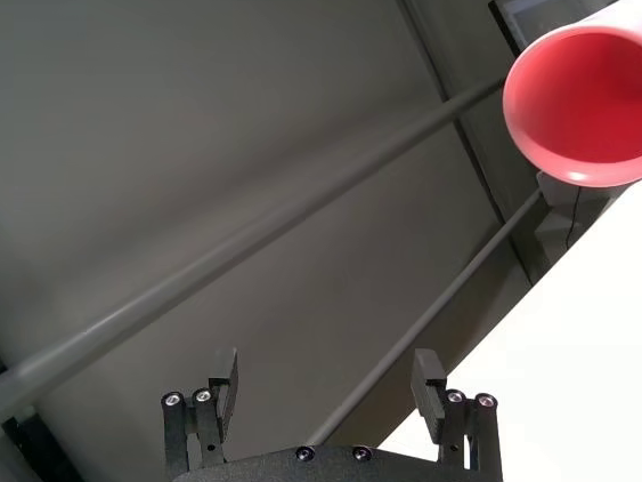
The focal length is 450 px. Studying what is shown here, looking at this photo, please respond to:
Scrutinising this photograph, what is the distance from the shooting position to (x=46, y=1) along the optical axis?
0.759 m

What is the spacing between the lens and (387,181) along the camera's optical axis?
121.1cm

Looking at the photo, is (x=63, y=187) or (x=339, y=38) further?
(x=339, y=38)

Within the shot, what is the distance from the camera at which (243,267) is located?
2.949 feet

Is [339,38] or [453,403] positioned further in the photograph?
[339,38]

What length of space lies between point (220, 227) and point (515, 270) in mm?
1036

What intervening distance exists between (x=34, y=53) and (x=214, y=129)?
34.0 cm

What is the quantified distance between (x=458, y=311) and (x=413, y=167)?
426 mm

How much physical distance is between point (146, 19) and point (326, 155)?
49.0 cm

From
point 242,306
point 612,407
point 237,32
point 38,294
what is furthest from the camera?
point 237,32

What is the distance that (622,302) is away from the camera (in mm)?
508

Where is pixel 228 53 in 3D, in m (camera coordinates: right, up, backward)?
(-0.204, 0.413, -0.972)

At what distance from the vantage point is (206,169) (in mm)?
904

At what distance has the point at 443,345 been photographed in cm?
120.9

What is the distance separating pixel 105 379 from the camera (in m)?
0.715

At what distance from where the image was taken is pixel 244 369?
863mm

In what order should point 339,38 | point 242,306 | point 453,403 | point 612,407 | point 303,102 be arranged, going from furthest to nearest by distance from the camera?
point 339,38 → point 303,102 → point 242,306 → point 612,407 → point 453,403

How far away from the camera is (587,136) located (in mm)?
213

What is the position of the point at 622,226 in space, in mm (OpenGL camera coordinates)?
(437, 21, -664)

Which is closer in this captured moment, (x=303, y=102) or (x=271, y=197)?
(x=271, y=197)

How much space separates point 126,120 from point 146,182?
0.120 metres

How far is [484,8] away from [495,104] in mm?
497

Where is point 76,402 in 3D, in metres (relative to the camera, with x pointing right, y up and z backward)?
(-0.390, -0.258, -0.692)
